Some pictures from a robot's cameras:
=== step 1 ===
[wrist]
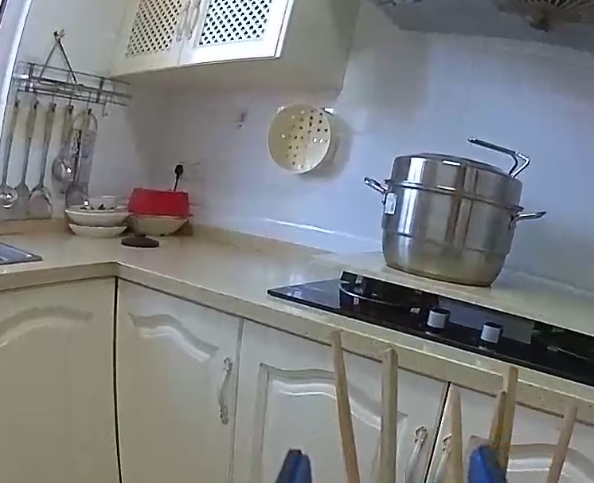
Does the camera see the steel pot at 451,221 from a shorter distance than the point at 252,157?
Yep.

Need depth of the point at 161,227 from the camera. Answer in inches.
62.8

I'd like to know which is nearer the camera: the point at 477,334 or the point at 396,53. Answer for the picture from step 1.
point at 477,334

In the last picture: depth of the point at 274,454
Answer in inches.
33.9

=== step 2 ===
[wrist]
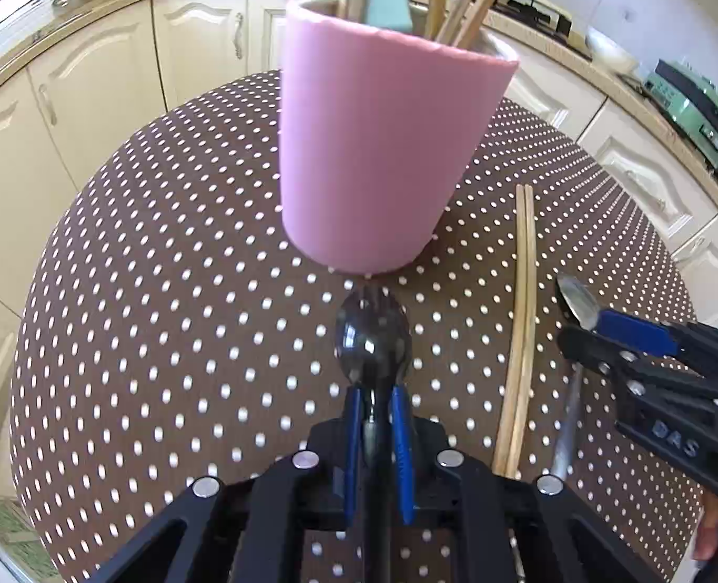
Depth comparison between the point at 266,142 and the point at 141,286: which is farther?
point at 266,142

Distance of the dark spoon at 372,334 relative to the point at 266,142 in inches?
5.4

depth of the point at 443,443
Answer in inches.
3.3

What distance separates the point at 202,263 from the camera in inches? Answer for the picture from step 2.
5.1

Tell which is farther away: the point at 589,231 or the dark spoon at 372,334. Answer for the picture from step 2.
point at 589,231

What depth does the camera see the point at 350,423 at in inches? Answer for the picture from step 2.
3.7

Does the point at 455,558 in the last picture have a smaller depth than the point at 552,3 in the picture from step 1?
Yep.

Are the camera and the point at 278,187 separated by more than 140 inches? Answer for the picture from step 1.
Nope.

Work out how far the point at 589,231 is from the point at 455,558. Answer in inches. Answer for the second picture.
9.4

